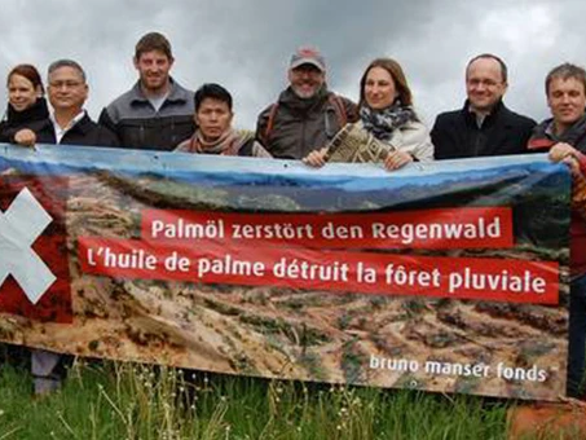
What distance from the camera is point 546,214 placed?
4825 mm

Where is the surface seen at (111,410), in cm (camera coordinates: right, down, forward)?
(-97, 102, 473)

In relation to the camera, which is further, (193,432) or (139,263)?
(139,263)

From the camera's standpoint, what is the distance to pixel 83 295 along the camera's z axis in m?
5.28

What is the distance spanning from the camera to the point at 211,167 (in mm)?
5167

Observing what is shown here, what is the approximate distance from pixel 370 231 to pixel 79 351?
74.0 inches

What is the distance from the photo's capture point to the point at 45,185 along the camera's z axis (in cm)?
532

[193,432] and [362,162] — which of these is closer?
[193,432]

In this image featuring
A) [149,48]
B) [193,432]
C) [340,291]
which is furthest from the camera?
[149,48]

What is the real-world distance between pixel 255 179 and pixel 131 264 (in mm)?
886

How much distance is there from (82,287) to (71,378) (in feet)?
1.77

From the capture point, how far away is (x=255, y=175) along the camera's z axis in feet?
16.8

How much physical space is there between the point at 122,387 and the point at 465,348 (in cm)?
188

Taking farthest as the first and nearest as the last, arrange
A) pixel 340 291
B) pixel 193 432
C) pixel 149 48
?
pixel 149 48, pixel 340 291, pixel 193 432

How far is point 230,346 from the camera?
5.10 meters

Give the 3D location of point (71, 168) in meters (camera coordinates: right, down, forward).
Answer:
(-1.33, -0.31, 5.30)

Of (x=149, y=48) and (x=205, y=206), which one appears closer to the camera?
(x=205, y=206)

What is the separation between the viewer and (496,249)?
4869mm

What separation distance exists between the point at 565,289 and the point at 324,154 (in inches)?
57.6

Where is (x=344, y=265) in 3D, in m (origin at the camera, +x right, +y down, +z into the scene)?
(0.28, 0.25, 4.98)

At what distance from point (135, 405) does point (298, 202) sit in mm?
1427

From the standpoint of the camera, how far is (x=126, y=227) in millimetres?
5214

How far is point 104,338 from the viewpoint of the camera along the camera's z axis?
5.27 metres
